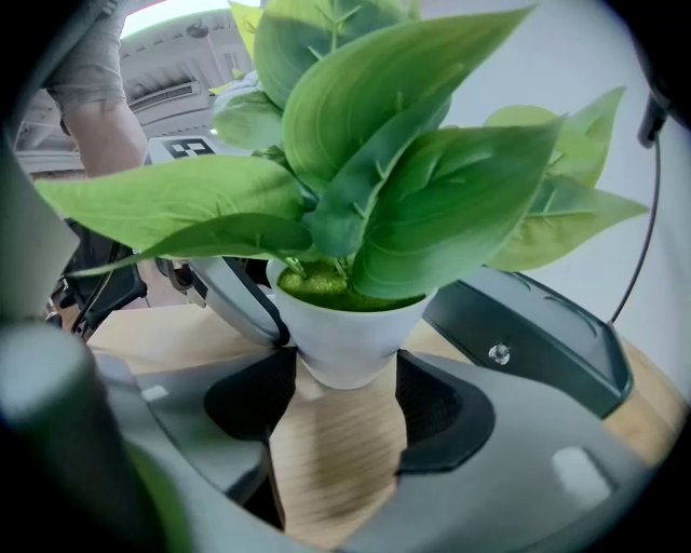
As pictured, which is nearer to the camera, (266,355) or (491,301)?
(266,355)

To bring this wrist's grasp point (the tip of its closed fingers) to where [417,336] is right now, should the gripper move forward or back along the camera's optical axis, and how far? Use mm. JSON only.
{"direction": "forward", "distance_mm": 61}

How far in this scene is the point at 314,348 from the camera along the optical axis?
2.95 inches

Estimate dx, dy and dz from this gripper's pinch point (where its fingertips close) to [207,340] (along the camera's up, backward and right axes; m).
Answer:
(-0.020, -0.031, -0.142)

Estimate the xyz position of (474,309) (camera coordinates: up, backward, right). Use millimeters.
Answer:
(-36, -134, 127)

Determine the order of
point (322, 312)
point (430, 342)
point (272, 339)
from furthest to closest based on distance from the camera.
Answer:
point (430, 342) → point (272, 339) → point (322, 312)

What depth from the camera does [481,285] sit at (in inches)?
5.41

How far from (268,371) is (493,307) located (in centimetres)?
17.8

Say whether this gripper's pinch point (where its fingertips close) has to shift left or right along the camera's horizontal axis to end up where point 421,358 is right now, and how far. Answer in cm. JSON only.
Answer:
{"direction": "right", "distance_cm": 4.4}

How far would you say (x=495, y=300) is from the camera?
4.57 inches

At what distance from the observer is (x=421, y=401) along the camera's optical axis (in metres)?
0.057

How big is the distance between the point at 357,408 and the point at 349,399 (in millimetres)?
10

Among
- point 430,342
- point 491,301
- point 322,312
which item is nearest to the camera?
point 322,312

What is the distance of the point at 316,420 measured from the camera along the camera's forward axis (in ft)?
0.300

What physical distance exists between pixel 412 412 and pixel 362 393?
0.199 feet

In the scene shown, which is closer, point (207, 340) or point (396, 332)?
point (396, 332)

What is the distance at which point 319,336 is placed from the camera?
0.221 ft

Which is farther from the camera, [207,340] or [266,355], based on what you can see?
[207,340]

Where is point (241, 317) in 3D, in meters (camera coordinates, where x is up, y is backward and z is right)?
(-0.024, -0.079, -0.058)

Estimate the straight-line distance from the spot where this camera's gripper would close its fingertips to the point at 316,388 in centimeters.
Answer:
4.4

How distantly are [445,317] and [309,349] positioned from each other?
0.520 feet

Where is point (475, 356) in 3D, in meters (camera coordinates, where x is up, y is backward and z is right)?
(-0.086, -0.130, 0.133)

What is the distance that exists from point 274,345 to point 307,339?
32 mm

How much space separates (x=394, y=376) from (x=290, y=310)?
11.7 centimetres

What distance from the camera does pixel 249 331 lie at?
0.274ft

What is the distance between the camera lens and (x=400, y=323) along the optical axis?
0.066 meters

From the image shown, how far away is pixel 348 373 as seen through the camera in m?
0.085
